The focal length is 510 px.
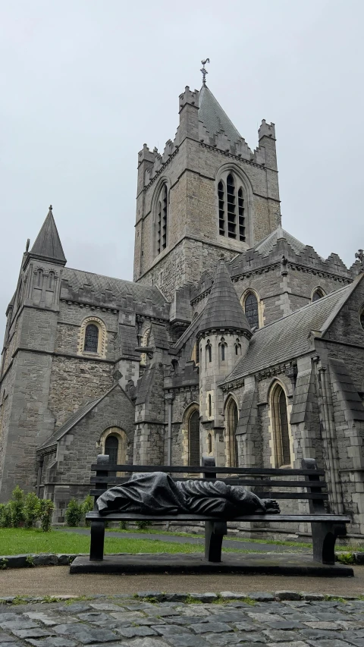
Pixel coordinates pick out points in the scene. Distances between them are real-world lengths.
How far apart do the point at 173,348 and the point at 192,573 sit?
783 inches

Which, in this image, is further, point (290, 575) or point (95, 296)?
point (95, 296)

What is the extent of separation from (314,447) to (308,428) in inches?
22.6

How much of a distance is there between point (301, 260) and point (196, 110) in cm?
1864

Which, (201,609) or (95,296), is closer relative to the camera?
(201,609)

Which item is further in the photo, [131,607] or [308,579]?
[308,579]

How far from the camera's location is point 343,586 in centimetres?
612

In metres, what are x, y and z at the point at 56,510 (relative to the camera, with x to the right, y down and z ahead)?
(-5.12, 7.65, 20.84)

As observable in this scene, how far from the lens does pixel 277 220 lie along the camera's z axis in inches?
1561

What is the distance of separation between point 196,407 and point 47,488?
23.7 ft

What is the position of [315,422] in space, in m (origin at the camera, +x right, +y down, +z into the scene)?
(4.07, 3.02, 15.51)

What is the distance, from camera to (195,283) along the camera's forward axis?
1337 inches

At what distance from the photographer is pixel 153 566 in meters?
6.45

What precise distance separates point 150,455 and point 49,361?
8257mm

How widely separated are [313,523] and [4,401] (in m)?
25.5

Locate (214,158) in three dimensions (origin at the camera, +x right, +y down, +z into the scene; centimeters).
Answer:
(251, -1257, 3881)

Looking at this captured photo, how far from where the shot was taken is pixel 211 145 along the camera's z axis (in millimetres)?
38781

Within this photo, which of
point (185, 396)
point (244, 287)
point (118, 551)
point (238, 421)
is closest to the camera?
point (118, 551)

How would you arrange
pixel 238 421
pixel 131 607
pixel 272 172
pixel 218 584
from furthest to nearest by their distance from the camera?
pixel 272 172 → pixel 238 421 → pixel 218 584 → pixel 131 607

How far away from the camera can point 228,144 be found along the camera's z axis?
131 feet

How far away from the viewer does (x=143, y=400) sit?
23359 millimetres

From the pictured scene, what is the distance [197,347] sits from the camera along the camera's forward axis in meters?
26.3

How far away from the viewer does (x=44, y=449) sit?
24.1 m
